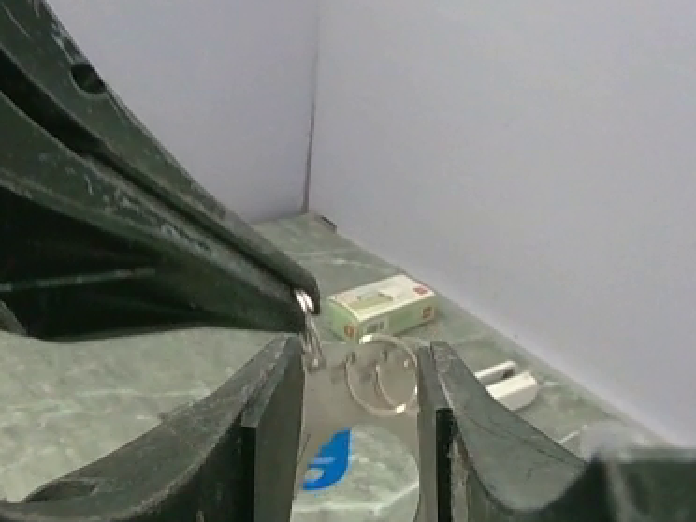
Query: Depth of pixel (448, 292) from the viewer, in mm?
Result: Pixel (448, 292) sits about 879 millimetres away.
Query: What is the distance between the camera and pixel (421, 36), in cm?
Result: It's roughly 81.4 centimetres from the lens.
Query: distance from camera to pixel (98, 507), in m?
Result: About 0.065 metres from the camera.
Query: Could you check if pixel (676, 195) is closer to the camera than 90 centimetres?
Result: yes
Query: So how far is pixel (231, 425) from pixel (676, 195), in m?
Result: It comes to 0.612 metres.
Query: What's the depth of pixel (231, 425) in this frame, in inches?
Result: About 3.8 inches from the camera.
